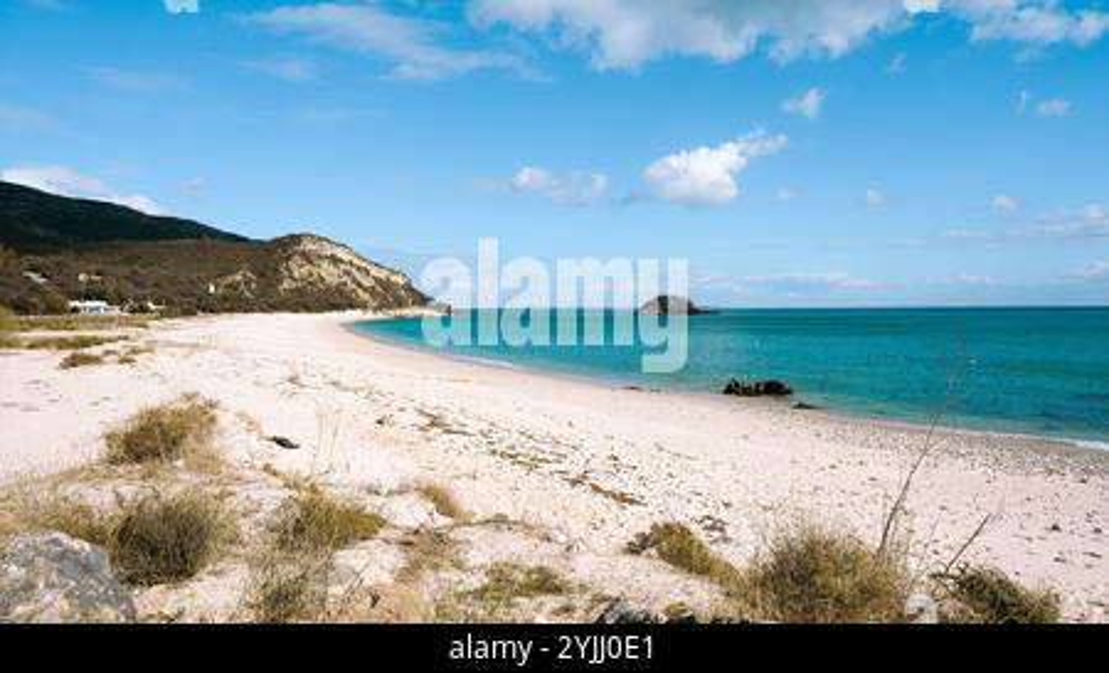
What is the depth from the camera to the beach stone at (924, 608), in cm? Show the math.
Opposite edges: (904, 611), (939, 611)
Real span parallel to the image plane ~ 21.4 cm
Apparent span = 939 - 904 = 35 px
Focal length ~ 810 px
Distance from the camera = focal length * real span / apparent span = 810 * 21.4 / 35 = 495.3 cm
